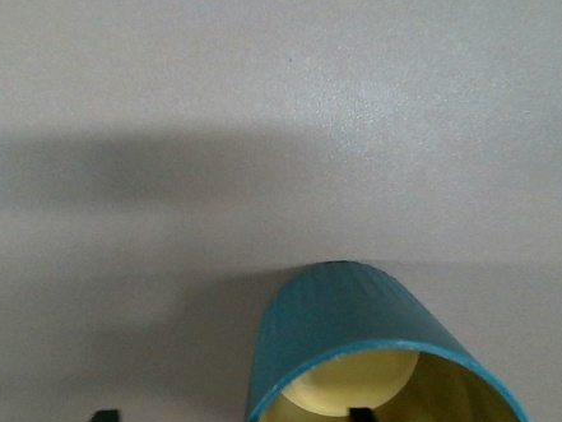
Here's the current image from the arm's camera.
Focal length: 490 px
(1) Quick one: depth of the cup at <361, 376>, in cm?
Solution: 22.1 centimeters, roughly.
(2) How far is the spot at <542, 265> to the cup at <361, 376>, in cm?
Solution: I get 9.3 centimeters.
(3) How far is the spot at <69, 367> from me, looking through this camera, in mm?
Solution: Around 221 millimeters.
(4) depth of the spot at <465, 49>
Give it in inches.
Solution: The spot at <465, 49> sits about 7.9 inches away.
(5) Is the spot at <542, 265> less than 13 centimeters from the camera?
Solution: no
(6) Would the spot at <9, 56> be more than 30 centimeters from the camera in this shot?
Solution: no
